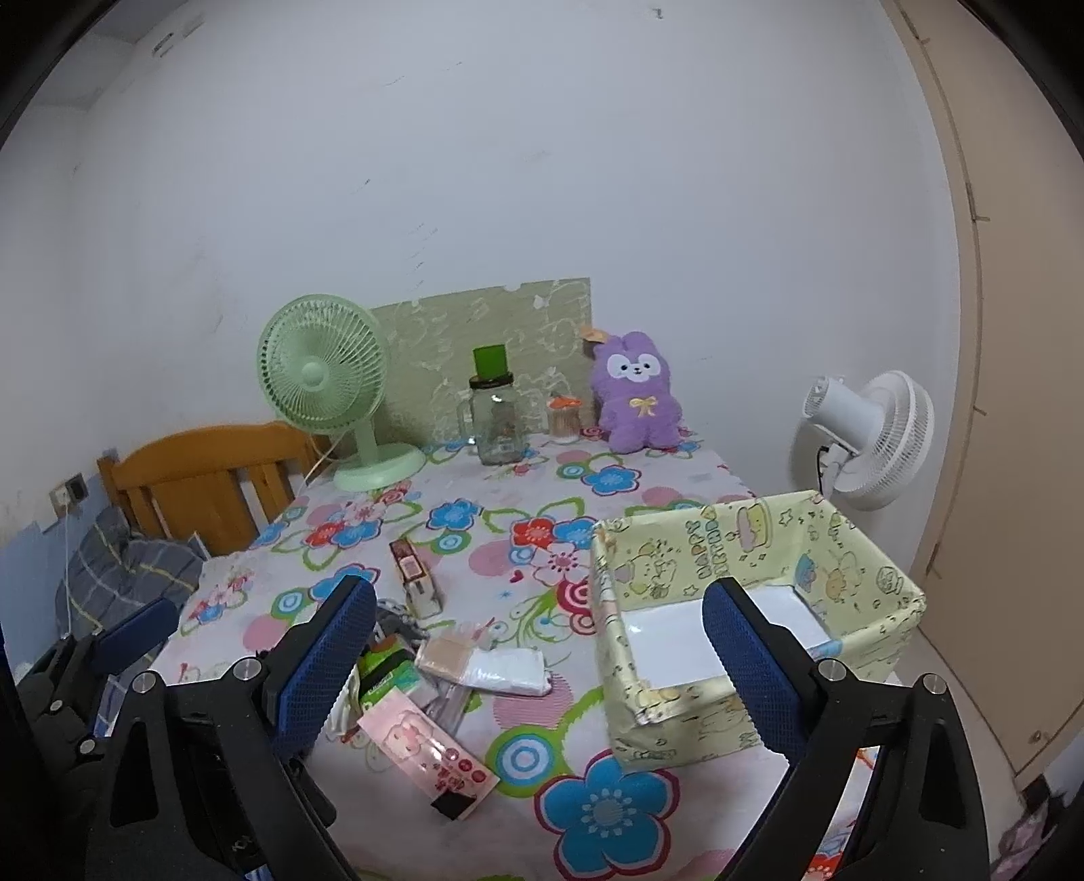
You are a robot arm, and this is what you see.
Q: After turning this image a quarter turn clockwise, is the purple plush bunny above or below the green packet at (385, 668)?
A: Below.
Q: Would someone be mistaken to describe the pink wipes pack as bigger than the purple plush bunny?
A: Yes.
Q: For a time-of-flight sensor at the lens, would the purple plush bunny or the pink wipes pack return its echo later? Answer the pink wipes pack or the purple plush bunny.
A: The purple plush bunny.
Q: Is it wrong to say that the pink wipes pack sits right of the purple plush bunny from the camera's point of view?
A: Yes.
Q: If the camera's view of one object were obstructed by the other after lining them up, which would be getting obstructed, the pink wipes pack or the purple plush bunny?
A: The purple plush bunny.
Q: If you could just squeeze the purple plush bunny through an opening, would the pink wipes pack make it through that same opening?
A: Yes.
